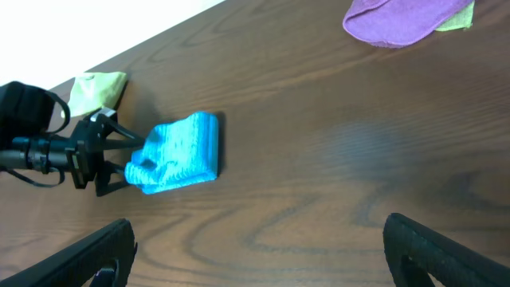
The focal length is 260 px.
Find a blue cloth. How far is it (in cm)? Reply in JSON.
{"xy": [174, 163], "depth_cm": 39.0}
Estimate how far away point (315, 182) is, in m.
0.324
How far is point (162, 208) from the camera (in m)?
0.417
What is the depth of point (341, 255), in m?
0.274
